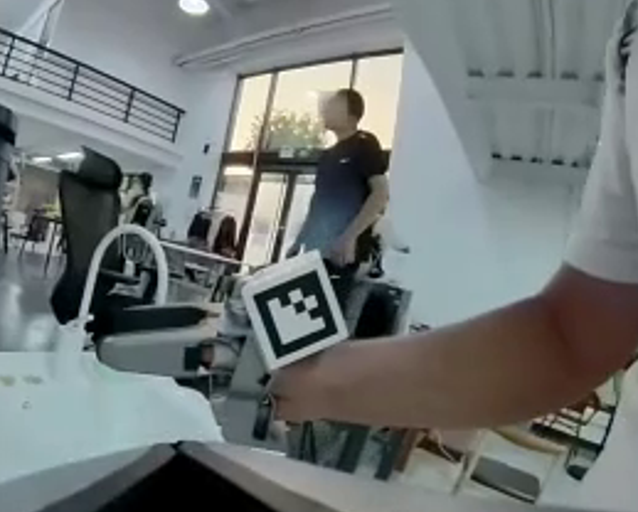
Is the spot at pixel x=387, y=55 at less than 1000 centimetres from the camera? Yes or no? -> yes
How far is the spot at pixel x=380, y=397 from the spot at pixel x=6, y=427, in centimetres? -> approximately 53 centimetres
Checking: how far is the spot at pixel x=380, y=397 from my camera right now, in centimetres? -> approximately 31 centimetres
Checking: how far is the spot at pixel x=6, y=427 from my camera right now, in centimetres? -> approximately 38 centimetres
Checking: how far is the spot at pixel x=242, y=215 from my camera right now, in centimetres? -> approximately 651 centimetres
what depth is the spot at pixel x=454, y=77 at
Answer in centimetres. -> approximately 280 centimetres
